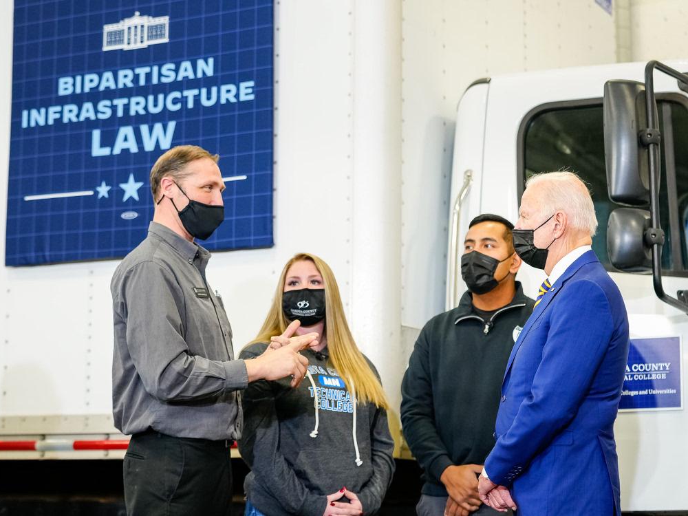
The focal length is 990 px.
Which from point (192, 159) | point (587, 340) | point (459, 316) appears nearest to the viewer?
point (587, 340)

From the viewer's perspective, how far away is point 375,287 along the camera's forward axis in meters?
4.16

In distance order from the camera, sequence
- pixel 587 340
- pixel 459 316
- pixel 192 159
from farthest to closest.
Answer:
pixel 459 316 → pixel 192 159 → pixel 587 340

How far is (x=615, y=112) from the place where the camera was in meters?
3.67

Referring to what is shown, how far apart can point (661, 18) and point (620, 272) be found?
2904mm

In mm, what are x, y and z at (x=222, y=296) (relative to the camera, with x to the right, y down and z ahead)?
(-546, 172, 4463)

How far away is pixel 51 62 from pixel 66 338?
55.5 inches

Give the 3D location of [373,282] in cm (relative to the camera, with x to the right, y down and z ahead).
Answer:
(12, 10, 416)

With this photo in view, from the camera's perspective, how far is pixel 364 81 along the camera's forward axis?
431 centimetres

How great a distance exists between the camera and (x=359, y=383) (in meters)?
3.88

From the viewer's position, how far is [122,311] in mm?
3243

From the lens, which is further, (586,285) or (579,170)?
(579,170)

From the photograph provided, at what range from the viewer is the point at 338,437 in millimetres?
3837

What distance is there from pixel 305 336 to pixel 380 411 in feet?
2.08

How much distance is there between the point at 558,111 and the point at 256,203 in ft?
4.65

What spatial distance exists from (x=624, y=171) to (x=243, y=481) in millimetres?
2372

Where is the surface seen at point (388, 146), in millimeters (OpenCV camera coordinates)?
(191, -481, 4259)

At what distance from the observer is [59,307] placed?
4.77 m

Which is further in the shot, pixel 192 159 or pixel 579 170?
pixel 579 170

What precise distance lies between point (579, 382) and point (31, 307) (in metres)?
2.94

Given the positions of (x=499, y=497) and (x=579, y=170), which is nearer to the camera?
(x=499, y=497)

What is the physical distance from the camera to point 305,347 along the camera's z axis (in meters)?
3.59

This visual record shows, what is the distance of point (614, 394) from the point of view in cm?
301
